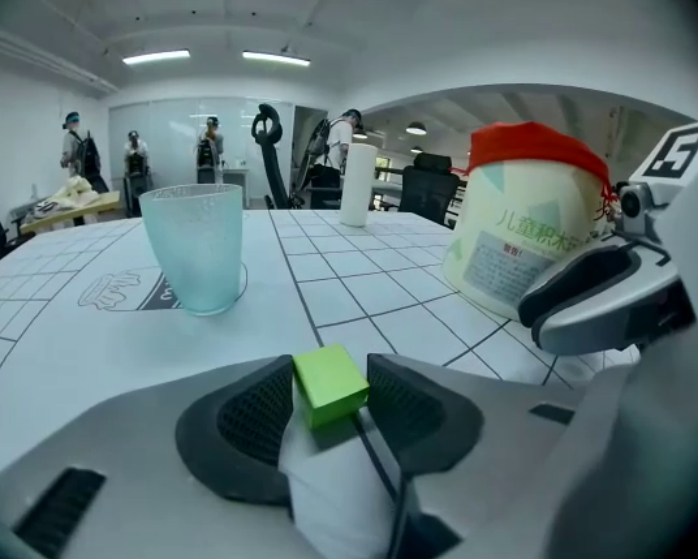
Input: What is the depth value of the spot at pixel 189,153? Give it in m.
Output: 2.835
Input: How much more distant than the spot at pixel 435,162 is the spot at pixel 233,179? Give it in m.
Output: 1.955
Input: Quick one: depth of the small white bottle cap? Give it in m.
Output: can't see any small white bottle cap
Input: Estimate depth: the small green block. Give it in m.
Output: 0.091
